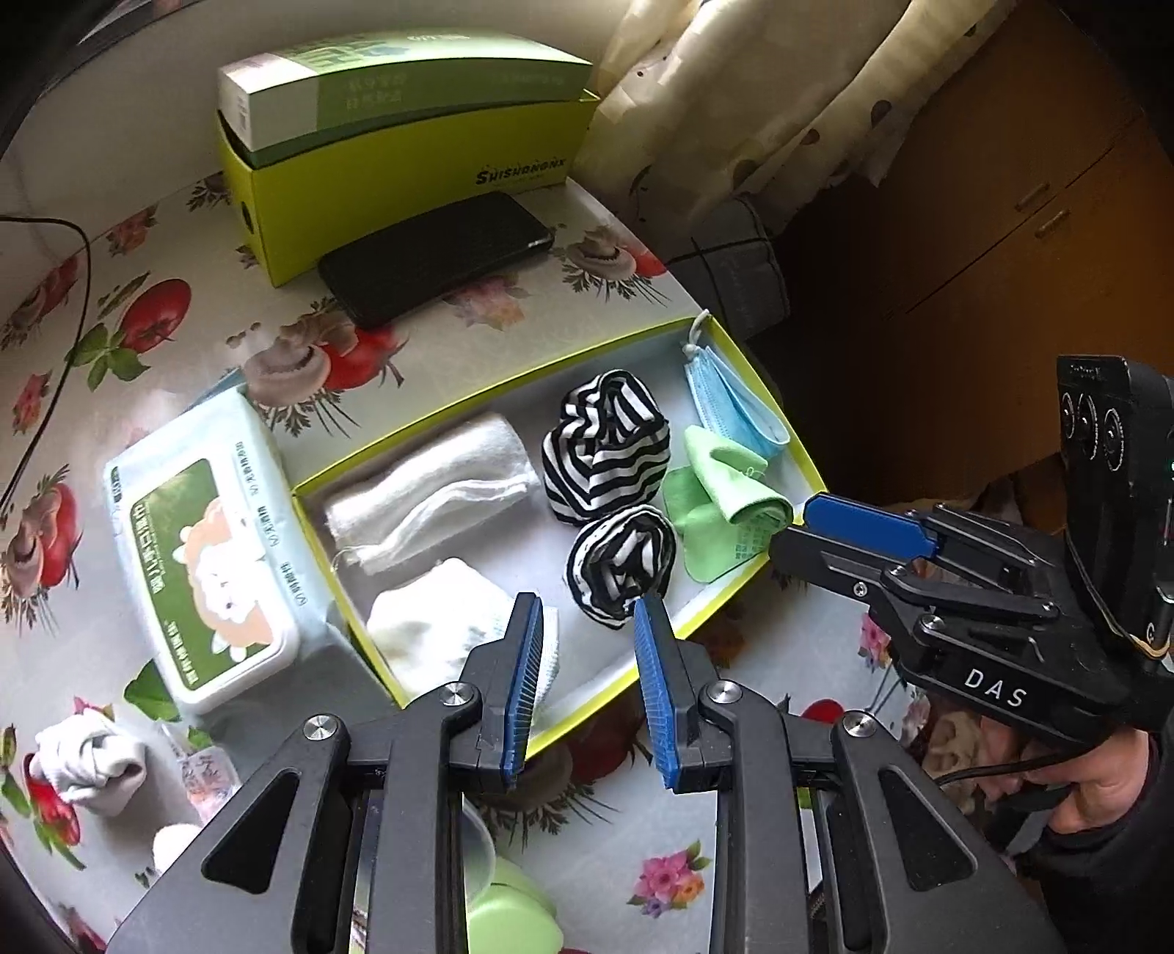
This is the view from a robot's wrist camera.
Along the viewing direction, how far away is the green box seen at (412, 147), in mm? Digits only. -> 208
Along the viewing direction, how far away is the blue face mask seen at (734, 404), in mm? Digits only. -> 280
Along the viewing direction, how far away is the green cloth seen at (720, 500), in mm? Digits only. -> 224
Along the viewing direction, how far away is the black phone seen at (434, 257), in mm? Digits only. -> 263
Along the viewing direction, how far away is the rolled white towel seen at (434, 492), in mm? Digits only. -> 201
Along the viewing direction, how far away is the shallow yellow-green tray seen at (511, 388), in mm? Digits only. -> 225
